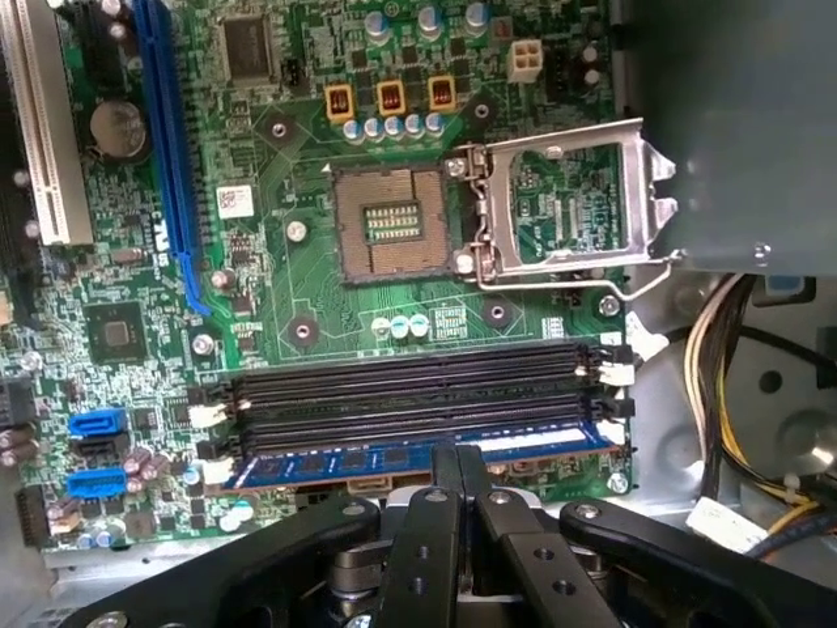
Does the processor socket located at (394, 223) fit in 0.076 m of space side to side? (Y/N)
Y.
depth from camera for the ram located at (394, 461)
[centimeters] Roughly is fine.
18 cm.
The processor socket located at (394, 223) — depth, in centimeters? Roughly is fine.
19 cm.
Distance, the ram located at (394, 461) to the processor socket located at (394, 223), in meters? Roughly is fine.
0.09 m.
